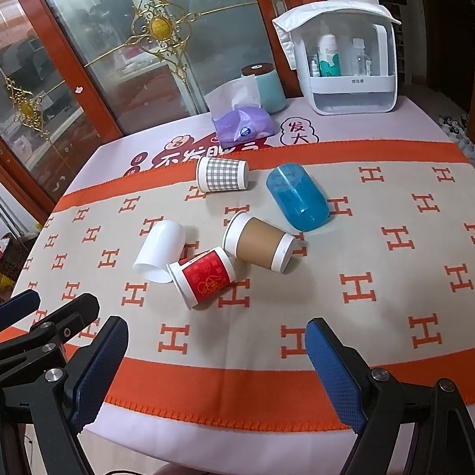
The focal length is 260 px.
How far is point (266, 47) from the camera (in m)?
0.606
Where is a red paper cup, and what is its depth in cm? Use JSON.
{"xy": [206, 274], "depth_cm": 34.3}
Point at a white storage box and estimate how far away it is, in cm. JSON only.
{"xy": [372, 91], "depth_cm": 46.7}
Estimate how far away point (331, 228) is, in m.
0.386
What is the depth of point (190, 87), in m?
0.750
